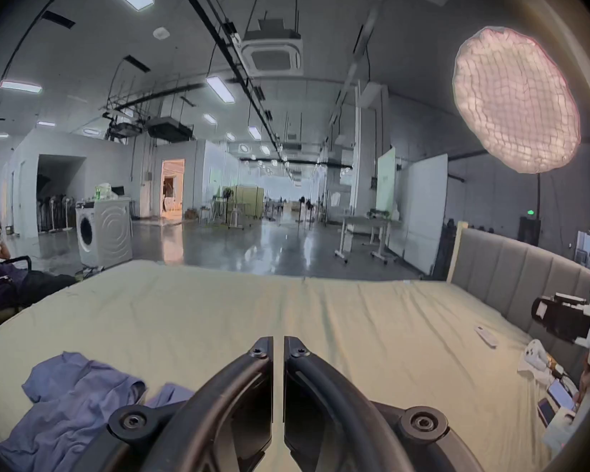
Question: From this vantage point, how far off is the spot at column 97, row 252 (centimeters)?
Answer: 155.0 cm

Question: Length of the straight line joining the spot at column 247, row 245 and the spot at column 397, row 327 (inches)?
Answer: 135.8 in

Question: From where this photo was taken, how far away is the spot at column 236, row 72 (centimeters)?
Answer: 326.3 cm

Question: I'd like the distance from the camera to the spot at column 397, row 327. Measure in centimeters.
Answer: 59.5 cm

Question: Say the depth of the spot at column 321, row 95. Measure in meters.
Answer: 5.879 m

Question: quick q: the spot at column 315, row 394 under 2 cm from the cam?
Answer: no

